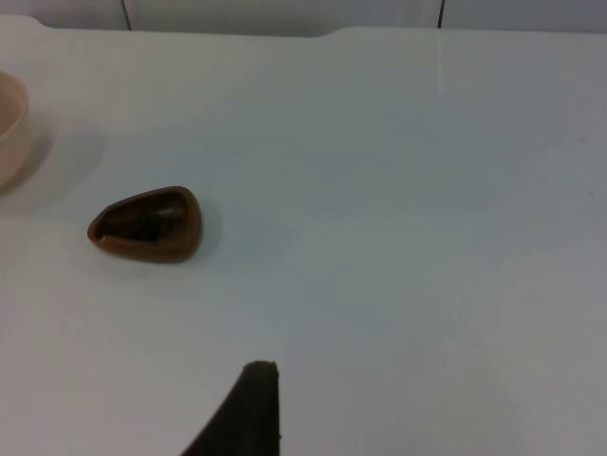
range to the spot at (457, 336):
43.7 centimetres.
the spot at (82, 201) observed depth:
53.9 centimetres.
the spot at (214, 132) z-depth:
60.1 centimetres.
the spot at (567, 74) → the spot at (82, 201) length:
53.4 centimetres.
